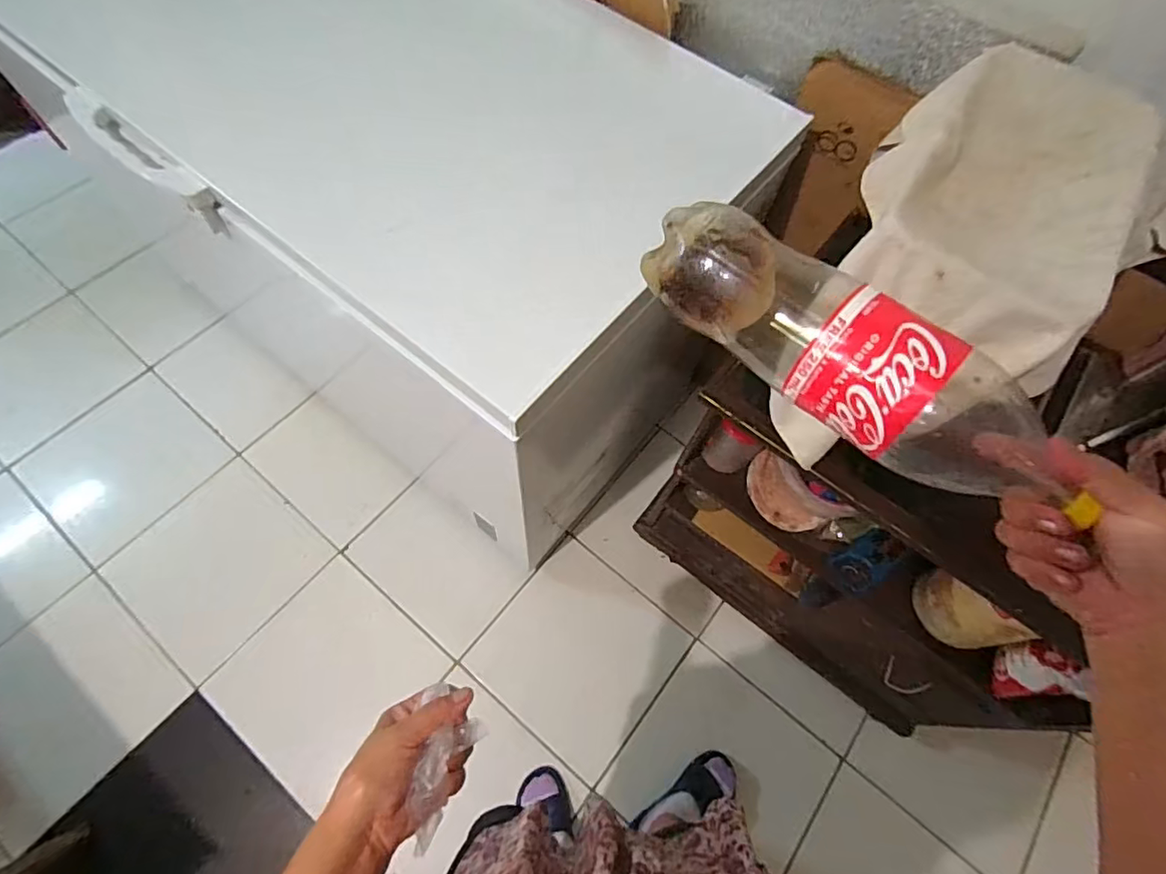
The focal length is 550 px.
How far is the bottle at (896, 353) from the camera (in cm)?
40.4
